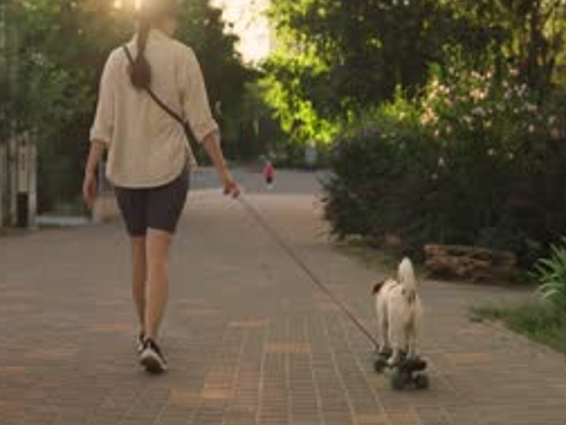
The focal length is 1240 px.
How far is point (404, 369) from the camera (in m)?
6.109
